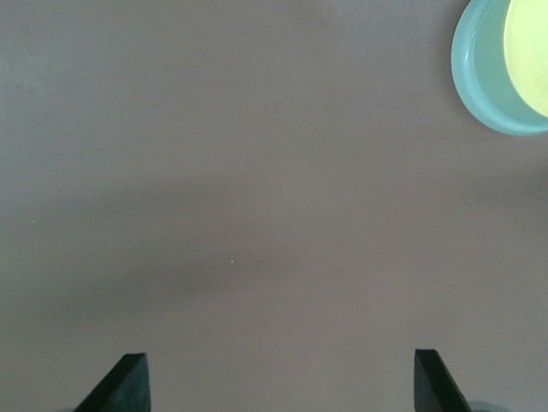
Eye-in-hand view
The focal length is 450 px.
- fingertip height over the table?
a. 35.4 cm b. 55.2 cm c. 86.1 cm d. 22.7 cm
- a
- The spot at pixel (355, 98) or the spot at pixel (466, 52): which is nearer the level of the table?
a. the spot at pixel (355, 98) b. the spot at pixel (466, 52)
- a
